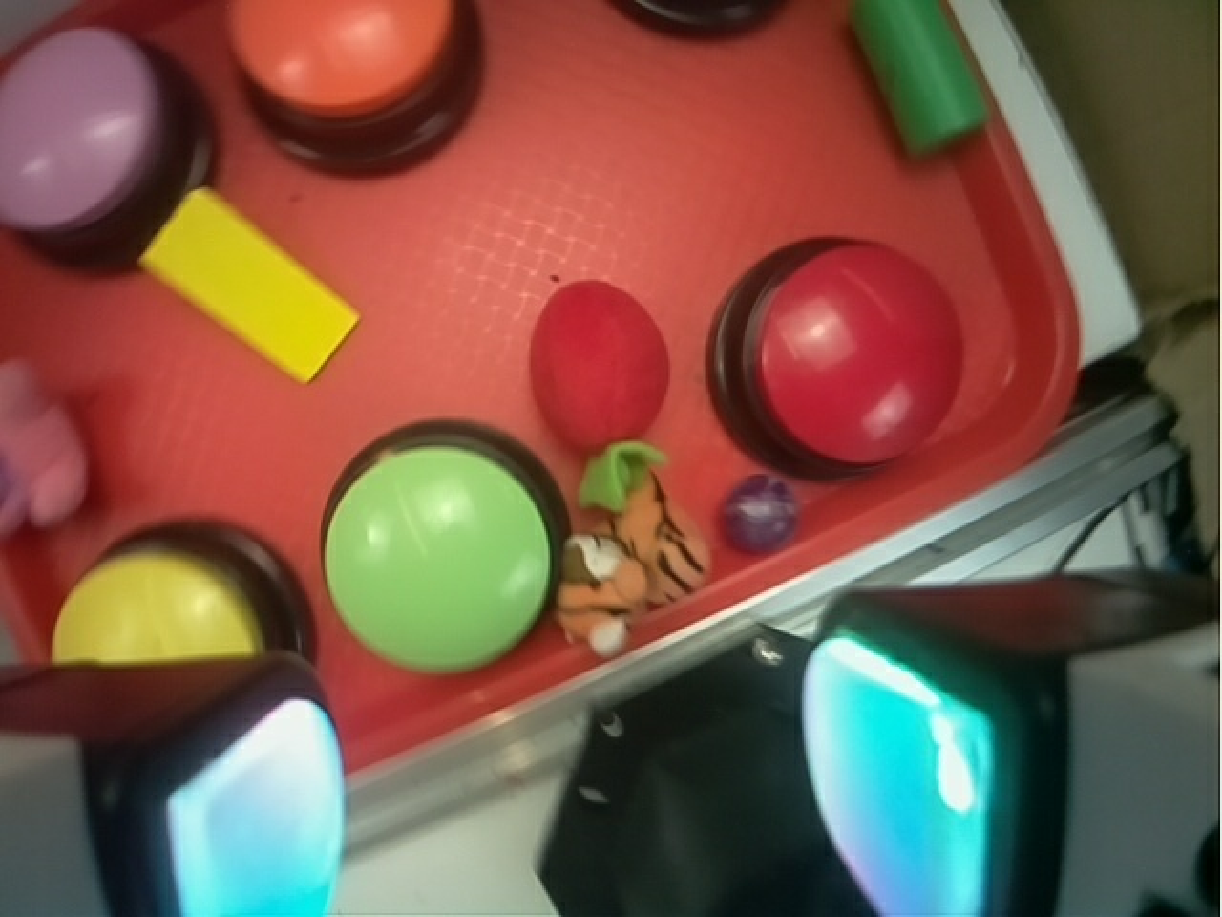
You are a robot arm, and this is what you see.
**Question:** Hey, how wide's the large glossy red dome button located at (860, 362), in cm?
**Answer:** 7.2 cm

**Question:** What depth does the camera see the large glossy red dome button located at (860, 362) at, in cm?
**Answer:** 20.2 cm

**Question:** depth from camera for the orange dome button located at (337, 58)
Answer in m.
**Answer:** 0.194 m

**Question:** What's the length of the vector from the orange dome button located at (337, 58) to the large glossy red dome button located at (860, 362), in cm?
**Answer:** 19.6 cm

